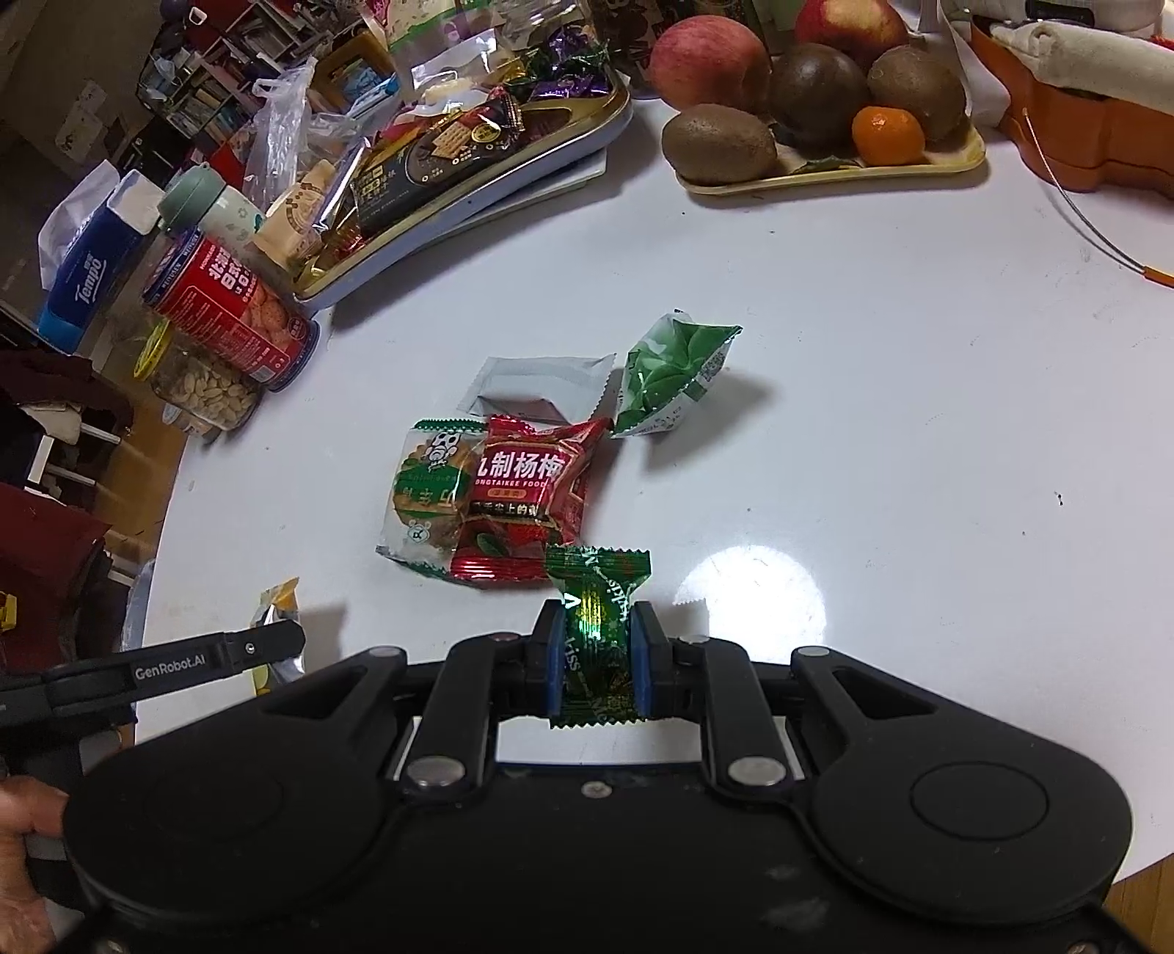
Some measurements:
Quick check: width of the pastry packet at (670,369)?
Answer: about 3.5 cm
How far is the pastry packet at (670,369) from where the picture was taken?
Answer: about 21.3 cm
Compare the depth of the green foil candy at (596,581) and the red foil packet at (532,475); which is closer to the camera?
Answer: the green foil candy
